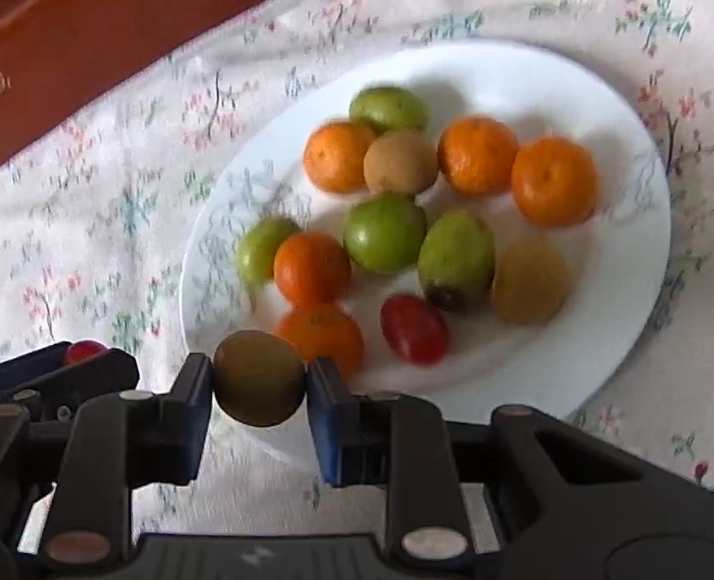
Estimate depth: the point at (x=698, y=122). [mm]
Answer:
225 millimetres
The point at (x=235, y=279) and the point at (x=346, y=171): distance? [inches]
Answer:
2.7 inches
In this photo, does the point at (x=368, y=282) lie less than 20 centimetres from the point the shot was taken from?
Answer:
No
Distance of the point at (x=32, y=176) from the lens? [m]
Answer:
0.391 metres
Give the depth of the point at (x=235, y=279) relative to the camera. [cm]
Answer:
26.1 centimetres
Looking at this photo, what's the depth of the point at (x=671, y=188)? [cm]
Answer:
21.7 centimetres
